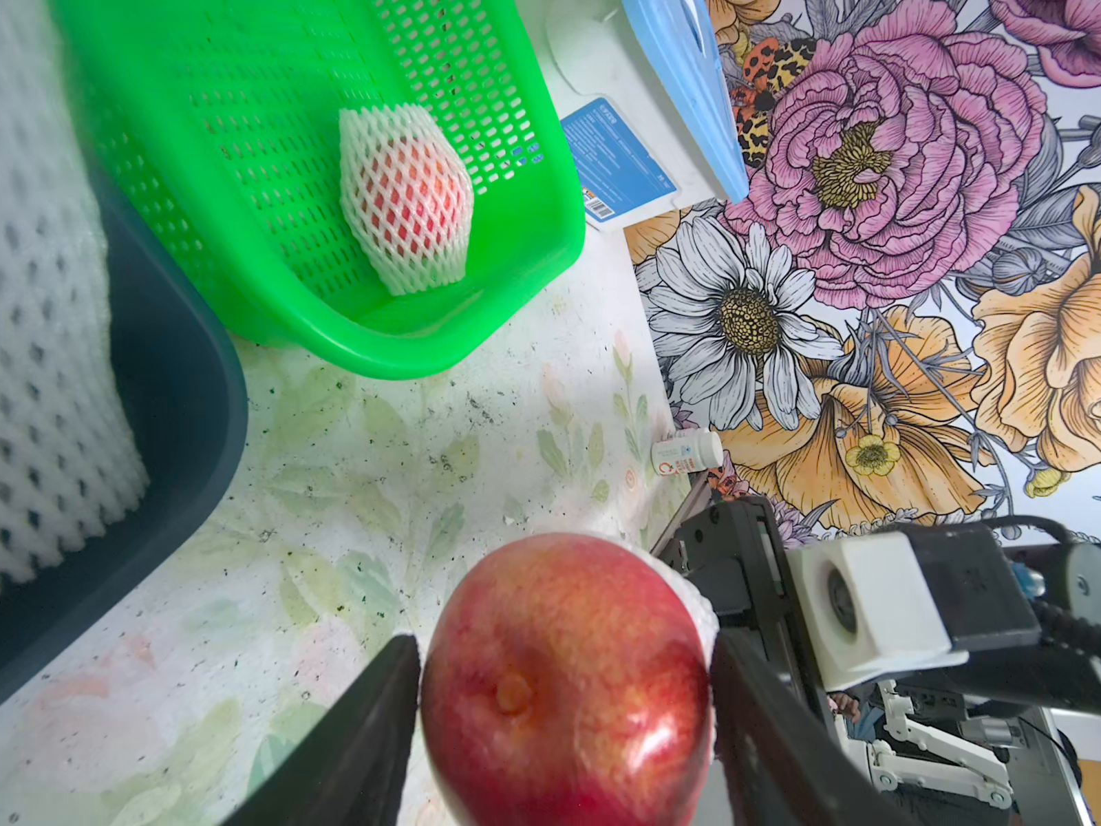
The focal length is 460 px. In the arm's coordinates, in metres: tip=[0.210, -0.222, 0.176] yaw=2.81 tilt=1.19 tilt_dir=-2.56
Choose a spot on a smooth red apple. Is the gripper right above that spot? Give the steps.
Smooth red apple: at (565, 686)
Where the gripper would land: (572, 661)
Offset right in the picture ≈ -0.018 m
Offset up in the picture ≈ -0.001 m
Picture right, in the arm's axes = (cos(yaw), sin(yaw)) = (cos(2.81), sin(2.81)) = (-0.946, 0.326)
Picture up, in the arm's axes = (-sin(yaw), cos(yaw)) = (-0.326, -0.946)
Move = offset right × picture right + offset up × picture up = -0.018 × (-0.946, 0.326) + (-0.001) × (-0.326, -0.946) = (0.017, -0.005) m
Goal = tip + move = (0.210, -0.222) + (0.017, -0.005) = (0.227, -0.227) m
Distance to move = √(0.017² + (-0.005)²) = 0.018 m
Lined up (within 0.02 m)? 0.018 < 0.02, so yes
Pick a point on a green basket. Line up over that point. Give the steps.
Green basket: at (211, 90)
Where the gripper would land: (572, 661)
Offset right in the picture ≈ -0.051 m
Offset up in the picture ≈ 0.228 m
Picture right, in the arm's axes = (cos(yaw), sin(yaw)) = (cos(2.81), sin(2.81)) = (-0.946, 0.326)
Picture up, in the arm's axes = (-sin(yaw), cos(yaw)) = (-0.326, -0.946)
Move = offset right × picture right + offset up × picture up = -0.051 × (-0.946, 0.326) + 0.228 × (-0.326, -0.946) = (-0.026, -0.232) m
Goal = tip + move = (0.210, -0.222) + (-0.026, -0.232) = (0.184, -0.454) m
Distance to move = √((-0.026)² + (-0.232)²) = 0.233 m
Lined up already (within 0.02 m)? 0.233 ≥ 0.02, so no
